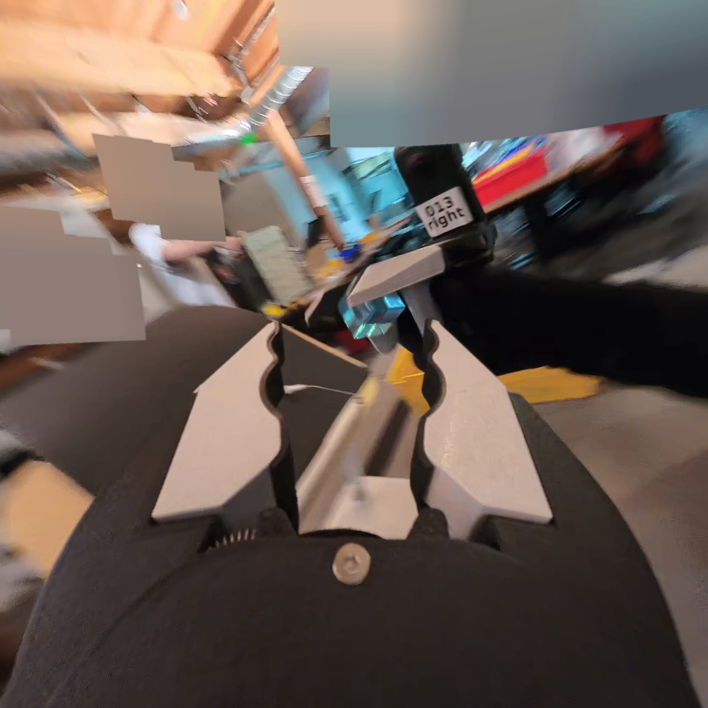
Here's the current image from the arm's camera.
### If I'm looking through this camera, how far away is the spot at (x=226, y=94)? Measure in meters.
3.632 m

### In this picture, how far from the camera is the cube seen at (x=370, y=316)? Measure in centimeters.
16.0 cm

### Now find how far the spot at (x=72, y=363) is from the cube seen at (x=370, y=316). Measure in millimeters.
493 mm

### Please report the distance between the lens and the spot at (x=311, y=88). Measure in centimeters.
391.3 cm

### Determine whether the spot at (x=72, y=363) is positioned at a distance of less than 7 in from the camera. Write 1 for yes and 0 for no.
0

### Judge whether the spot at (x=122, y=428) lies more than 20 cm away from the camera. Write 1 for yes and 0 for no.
1

